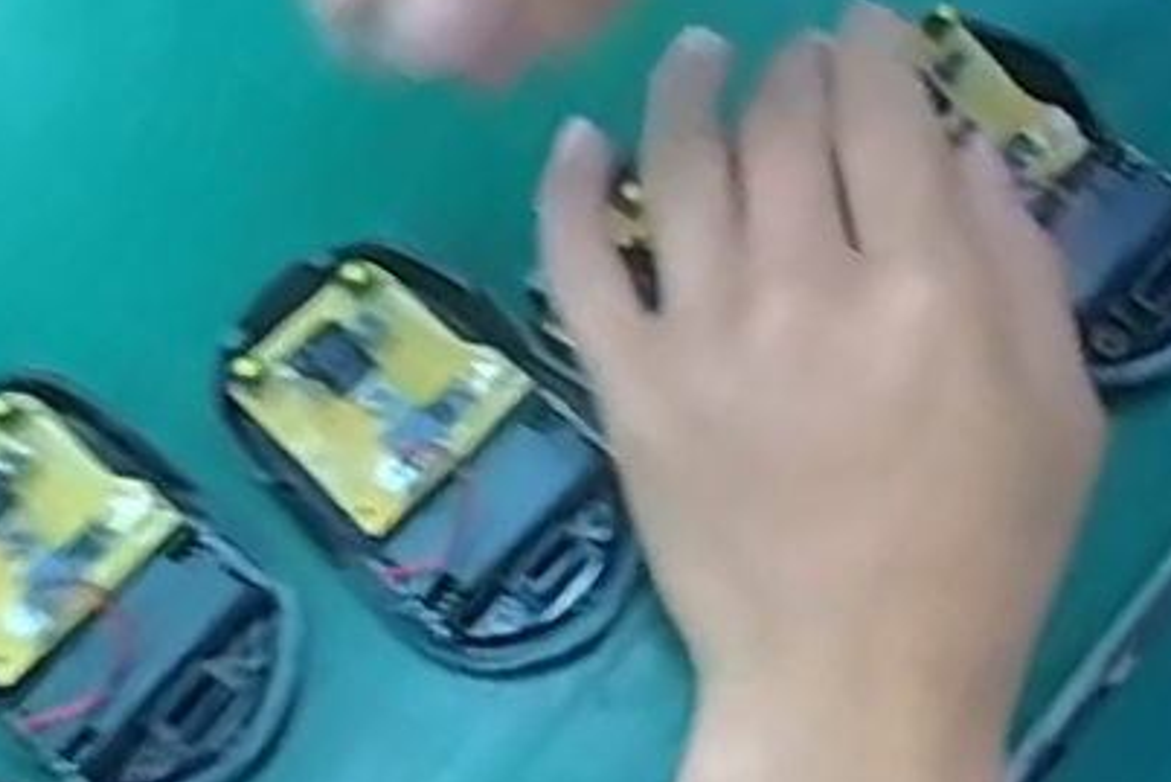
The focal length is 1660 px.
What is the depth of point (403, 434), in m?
0.332
